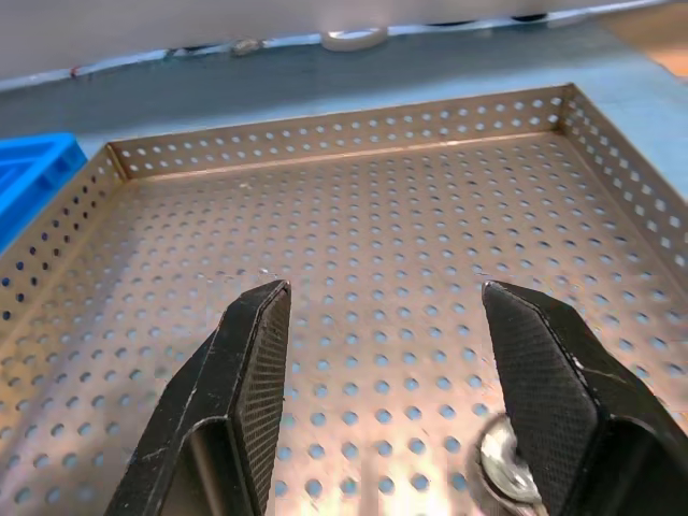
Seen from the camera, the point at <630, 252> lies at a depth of 24.8 cm.
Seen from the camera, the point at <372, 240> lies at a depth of 28.5 cm.
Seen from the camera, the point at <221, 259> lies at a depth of 29.3 cm.
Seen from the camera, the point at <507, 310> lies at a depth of 8.9 cm.
